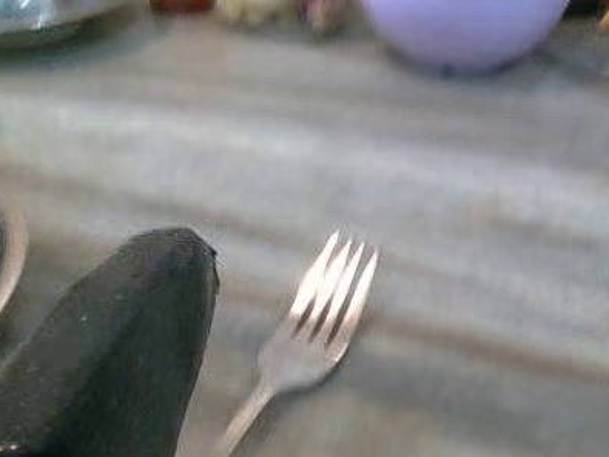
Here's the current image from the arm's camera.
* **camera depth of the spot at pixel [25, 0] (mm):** 392
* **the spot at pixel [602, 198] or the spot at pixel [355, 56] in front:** spot at pixel [602, 198]
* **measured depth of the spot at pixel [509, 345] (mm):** 193
